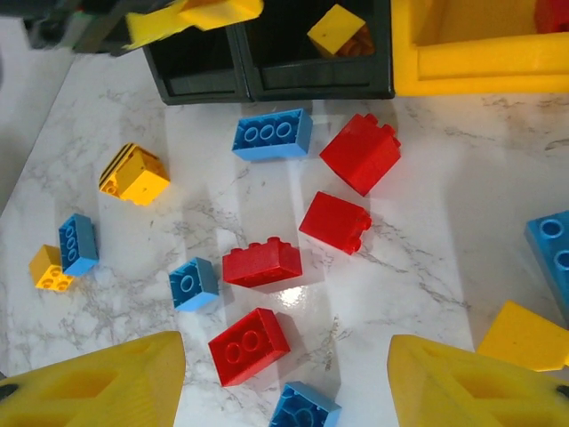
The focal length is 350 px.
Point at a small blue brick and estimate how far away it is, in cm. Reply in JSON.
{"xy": [277, 135], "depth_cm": 28.2}
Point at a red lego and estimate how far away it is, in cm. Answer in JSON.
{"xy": [253, 342], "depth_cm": 23.6}
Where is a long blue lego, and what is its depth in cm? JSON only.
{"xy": [548, 231], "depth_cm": 16.9}
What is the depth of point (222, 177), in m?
0.32
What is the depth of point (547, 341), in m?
0.15
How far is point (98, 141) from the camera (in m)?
0.47
